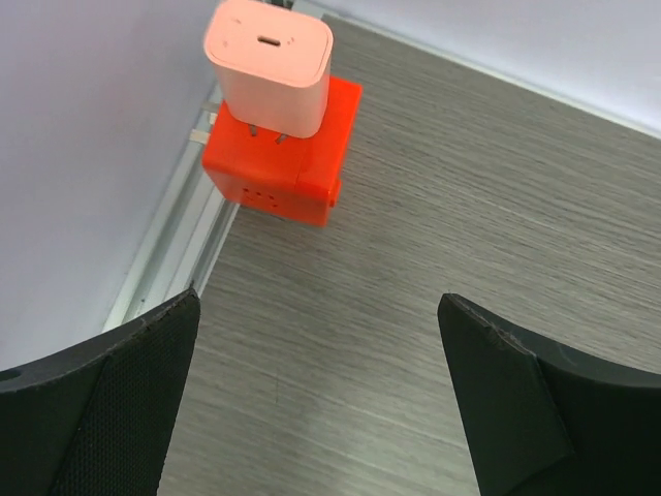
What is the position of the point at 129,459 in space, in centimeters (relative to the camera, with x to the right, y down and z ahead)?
(-4.7, 4.9, 9.4)

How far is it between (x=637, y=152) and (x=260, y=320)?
25.5 centimetres

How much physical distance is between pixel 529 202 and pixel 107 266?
0.24 m

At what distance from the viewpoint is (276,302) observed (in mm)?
227

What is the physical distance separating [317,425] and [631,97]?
260 millimetres

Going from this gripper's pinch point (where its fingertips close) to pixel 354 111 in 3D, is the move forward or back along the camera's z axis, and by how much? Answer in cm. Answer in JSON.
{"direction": "forward", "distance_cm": 3.4}

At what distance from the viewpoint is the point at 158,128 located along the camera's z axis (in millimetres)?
218

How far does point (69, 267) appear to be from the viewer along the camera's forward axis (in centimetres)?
17.2

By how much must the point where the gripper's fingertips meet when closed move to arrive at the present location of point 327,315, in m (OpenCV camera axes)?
(0.001, 0.018, 0.078)

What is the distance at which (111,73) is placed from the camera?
0.16 metres

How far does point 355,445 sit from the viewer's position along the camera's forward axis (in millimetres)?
216

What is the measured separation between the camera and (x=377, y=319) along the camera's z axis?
228 mm

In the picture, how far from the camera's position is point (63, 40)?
133 millimetres

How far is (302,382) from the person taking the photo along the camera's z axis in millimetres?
220

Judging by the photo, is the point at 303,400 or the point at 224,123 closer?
the point at 224,123

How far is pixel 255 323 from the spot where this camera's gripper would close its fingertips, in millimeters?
88

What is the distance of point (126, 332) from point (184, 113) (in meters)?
0.18

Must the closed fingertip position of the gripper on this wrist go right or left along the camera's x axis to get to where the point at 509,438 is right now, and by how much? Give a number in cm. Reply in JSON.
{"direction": "right", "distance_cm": 4.5}

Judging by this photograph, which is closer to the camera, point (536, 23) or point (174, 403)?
point (174, 403)

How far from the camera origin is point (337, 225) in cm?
23.7

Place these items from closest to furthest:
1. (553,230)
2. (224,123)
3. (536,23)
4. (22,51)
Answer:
(22,51), (224,123), (536,23), (553,230)

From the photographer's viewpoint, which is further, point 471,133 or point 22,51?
point 471,133

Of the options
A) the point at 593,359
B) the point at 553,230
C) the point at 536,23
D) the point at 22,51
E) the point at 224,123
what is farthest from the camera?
the point at 553,230

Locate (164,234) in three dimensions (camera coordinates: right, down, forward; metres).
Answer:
(-0.096, -0.009, 0.232)

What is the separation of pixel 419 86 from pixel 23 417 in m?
0.26

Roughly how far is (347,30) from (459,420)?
0.24 m

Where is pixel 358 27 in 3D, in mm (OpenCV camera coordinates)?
(18, -144, 260)
